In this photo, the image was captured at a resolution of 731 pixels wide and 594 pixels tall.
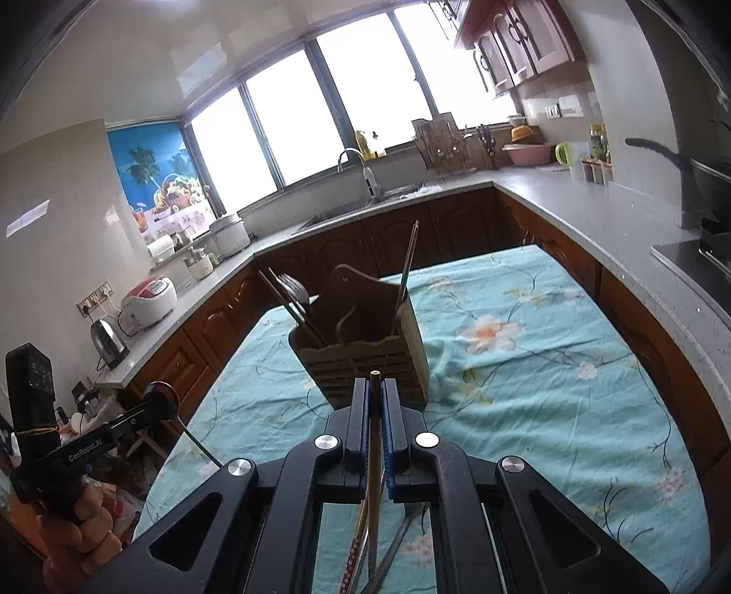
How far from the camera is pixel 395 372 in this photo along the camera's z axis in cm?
30.7

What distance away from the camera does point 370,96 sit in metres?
1.443

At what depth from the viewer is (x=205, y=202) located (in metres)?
1.900

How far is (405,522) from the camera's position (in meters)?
0.209

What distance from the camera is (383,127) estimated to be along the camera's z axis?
1552mm

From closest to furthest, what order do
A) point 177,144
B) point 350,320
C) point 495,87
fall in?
point 350,320, point 495,87, point 177,144

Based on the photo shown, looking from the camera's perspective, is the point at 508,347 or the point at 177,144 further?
the point at 177,144

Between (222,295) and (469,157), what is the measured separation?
5.096 ft

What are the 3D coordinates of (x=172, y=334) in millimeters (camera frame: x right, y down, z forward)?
(-832, 93, 963)

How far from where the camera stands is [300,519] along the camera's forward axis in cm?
5.0

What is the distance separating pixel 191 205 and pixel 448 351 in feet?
7.266

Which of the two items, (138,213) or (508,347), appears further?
(138,213)

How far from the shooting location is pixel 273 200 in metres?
1.865

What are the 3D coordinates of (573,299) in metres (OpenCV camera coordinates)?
(0.327, -0.020, 0.369)

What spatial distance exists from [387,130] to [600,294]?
5.423 ft

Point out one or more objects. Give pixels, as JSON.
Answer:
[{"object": "chopstick", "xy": [376, 411]}]

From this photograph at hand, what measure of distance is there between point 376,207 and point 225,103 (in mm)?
1645

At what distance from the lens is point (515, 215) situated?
922 mm
